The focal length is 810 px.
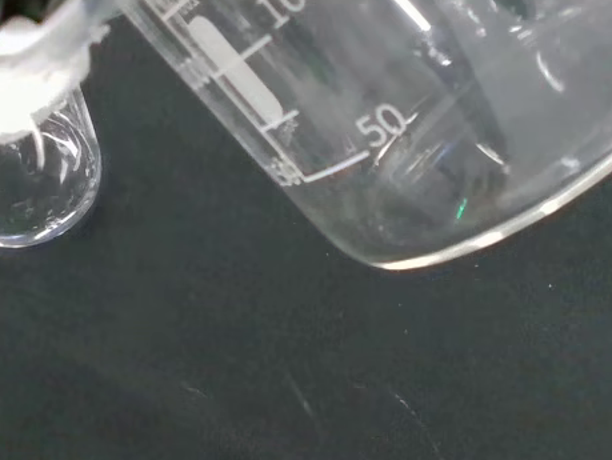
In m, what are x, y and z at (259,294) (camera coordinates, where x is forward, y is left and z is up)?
(0.301, 0.017, -0.024)

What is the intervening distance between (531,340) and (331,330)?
74 mm

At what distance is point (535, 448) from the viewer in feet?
0.947

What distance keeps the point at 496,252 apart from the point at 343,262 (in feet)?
0.196

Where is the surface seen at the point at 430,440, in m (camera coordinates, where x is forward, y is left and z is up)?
(0.286, -0.043, -0.073)

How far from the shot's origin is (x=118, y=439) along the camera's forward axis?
275 mm

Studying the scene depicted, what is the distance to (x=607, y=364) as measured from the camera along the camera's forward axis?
30.4 centimetres

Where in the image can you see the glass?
(16, 179)

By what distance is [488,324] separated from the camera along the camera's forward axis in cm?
30.6

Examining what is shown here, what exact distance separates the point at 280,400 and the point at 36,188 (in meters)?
0.113

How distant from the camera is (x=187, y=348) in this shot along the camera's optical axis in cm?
29.0

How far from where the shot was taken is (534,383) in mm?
298

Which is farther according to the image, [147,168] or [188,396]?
[147,168]

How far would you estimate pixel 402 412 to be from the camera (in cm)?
28.9

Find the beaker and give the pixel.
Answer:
(422, 79)

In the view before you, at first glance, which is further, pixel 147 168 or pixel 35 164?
pixel 147 168

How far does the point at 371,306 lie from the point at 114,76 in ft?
0.461

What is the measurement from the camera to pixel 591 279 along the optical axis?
0.317 metres
